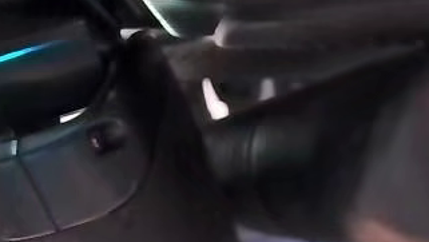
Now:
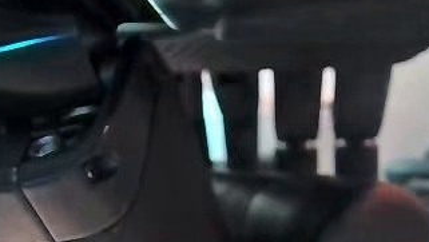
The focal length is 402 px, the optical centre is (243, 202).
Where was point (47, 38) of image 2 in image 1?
on the gripper
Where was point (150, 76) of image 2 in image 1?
on the gripper
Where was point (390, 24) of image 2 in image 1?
on the gripper
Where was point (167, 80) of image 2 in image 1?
on the gripper
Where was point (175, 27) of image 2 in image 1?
on the gripper
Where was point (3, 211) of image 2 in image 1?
on the gripper
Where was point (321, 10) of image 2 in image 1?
on the gripper
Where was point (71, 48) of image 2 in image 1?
on the gripper
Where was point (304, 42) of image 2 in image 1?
on the gripper
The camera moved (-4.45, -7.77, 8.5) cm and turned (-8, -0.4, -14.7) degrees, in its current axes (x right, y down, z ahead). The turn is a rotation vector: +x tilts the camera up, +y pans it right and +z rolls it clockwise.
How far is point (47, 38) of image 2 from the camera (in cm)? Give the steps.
Same point in image 1: it moves with the camera, so can't triangulate
Estimated depth ≈ 5.6 cm
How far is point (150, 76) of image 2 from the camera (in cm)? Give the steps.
Same point in image 1: it moves with the camera, so can't triangulate
Estimated depth ≈ 6.3 cm
